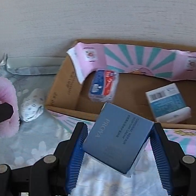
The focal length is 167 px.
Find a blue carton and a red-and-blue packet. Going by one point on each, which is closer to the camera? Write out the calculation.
Blue carton: pixel (118, 140), depth ~ 10.0 cm
Red-and-blue packet: pixel (103, 84), depth ~ 34.8 cm
Comparison: 10.0 < 34.8
Closer to the camera: blue carton
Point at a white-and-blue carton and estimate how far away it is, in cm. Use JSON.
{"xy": [168, 103], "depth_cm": 30.2}
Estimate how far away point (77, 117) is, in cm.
22.4
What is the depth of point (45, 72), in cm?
40.7
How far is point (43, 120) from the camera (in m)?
0.335
